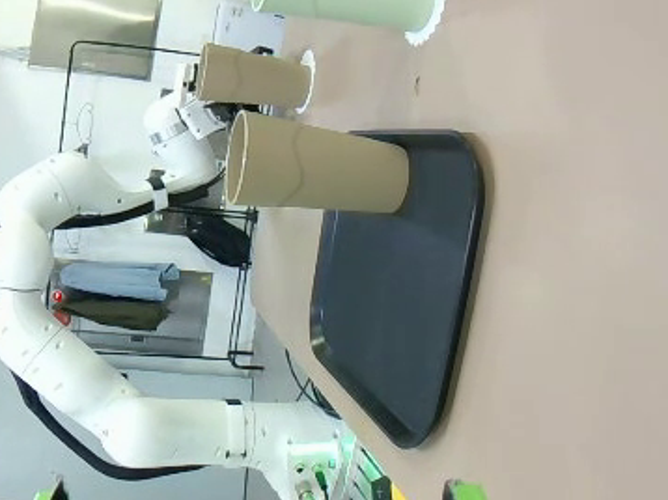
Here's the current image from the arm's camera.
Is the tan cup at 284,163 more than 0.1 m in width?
no

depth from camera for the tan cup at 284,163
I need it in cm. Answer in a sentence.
The distance from the camera to the tan cup at 284,163 is 56.3 cm.

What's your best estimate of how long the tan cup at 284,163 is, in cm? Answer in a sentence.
The span of the tan cup at 284,163 along its longest direction is 16.7 cm.

